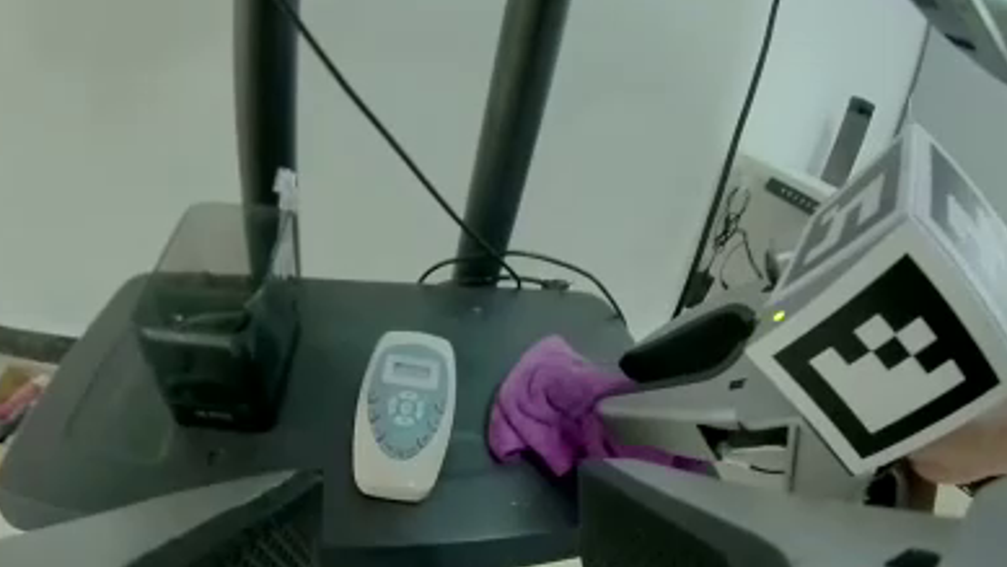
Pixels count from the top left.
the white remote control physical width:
0.055 m
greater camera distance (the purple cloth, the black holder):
The purple cloth
